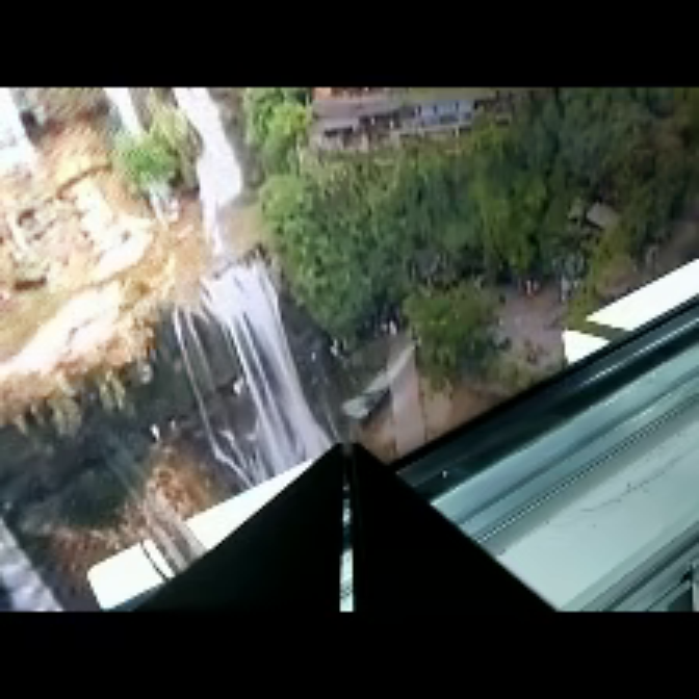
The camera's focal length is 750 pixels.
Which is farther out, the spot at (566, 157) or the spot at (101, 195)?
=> The spot at (566, 157).
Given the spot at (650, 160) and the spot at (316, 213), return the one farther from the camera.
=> The spot at (650, 160).
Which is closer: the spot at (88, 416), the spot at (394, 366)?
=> The spot at (88, 416).
